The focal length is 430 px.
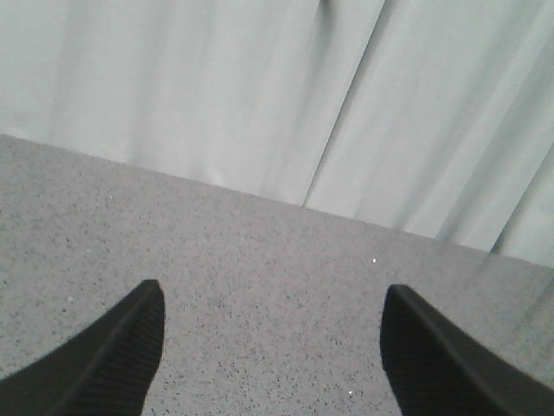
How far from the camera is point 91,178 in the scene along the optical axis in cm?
49.4

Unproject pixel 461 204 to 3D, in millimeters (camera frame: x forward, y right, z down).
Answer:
(734, 315, 23)

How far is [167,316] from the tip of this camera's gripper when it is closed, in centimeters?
27.4

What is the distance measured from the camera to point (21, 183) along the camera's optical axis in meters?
0.440

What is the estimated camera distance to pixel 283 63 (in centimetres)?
53.6

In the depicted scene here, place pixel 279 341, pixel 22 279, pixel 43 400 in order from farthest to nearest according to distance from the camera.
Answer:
pixel 279 341, pixel 22 279, pixel 43 400

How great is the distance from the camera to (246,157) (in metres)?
0.592

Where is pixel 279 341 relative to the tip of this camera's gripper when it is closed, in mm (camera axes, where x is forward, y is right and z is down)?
(271, 2, 104)

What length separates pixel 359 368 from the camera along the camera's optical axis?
15.66 inches

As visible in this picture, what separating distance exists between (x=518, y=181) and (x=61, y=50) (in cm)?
69.9

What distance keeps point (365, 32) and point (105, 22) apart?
0.306 m

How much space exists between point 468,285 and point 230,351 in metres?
0.428

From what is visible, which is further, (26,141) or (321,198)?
(321,198)

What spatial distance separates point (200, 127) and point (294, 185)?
16.3 centimetres

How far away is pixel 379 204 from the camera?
27.56 inches

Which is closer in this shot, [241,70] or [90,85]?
[90,85]

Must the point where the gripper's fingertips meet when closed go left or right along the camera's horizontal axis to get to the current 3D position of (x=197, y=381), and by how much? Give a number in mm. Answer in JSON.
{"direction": "left", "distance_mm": 59}

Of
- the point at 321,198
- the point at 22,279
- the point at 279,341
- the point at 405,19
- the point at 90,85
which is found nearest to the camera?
the point at 22,279

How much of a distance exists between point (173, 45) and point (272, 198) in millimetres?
249

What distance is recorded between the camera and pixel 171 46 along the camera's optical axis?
0.518 meters

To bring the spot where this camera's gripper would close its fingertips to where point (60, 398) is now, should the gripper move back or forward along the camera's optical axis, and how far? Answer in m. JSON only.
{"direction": "back", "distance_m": 0.054}

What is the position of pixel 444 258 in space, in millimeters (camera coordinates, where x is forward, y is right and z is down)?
(688, 268, 109)

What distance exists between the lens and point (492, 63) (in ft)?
1.991

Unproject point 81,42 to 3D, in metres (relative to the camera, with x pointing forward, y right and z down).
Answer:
(0.468, -0.212, -0.161)

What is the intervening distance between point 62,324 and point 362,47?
452mm

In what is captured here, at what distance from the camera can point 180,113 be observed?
55.7 cm

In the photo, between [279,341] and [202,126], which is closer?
[279,341]
